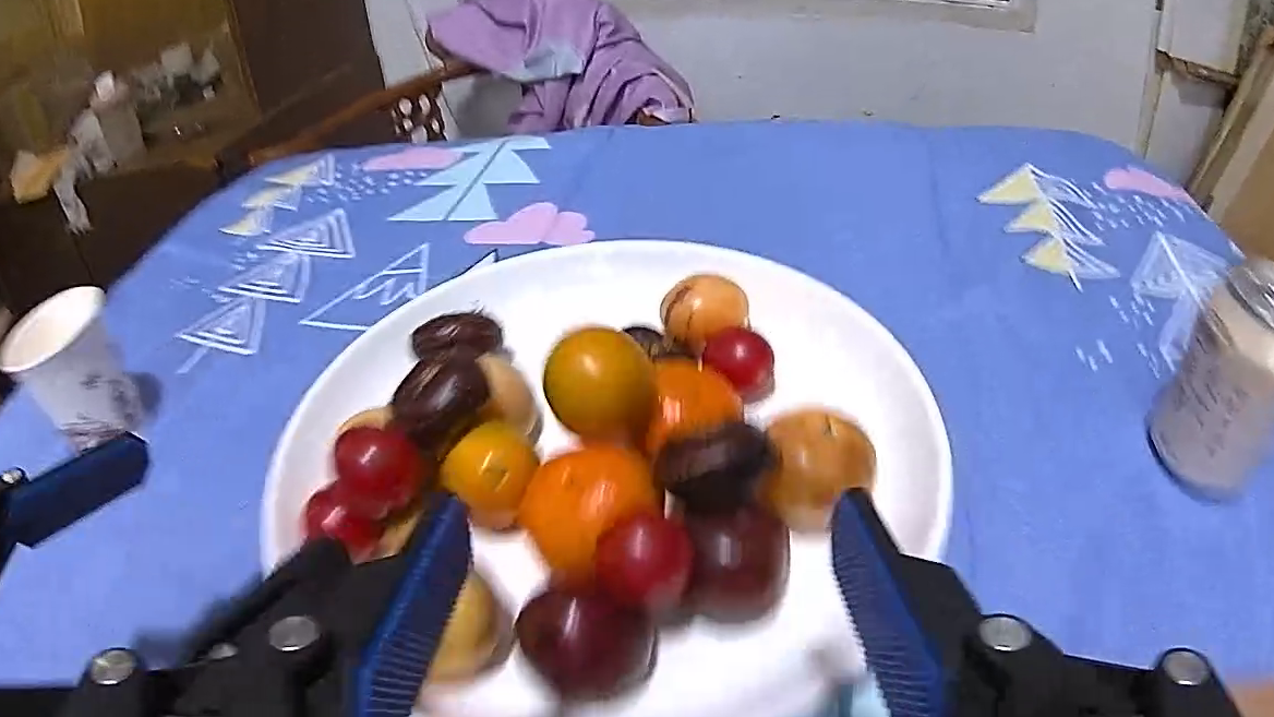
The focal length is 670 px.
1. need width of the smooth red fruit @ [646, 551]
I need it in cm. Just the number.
2.8
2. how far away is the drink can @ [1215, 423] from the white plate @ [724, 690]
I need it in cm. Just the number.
22.0
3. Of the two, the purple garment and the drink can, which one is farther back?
purple garment
